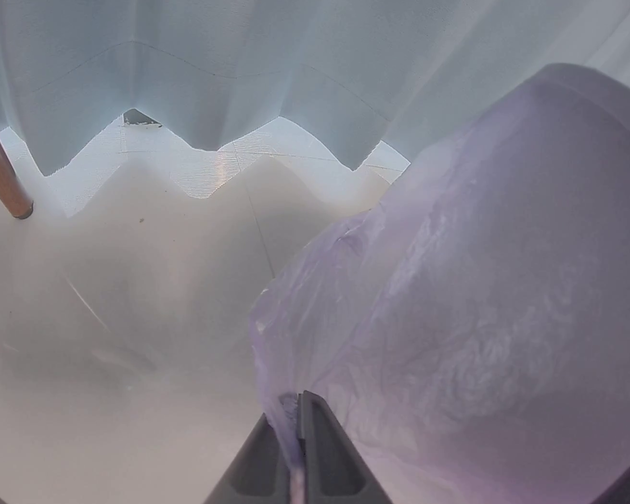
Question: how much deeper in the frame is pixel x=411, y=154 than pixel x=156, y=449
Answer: 33.6 centimeters

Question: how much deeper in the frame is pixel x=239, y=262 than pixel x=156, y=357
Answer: 7.7 centimeters

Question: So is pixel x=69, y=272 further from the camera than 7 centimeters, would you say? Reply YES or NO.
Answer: YES

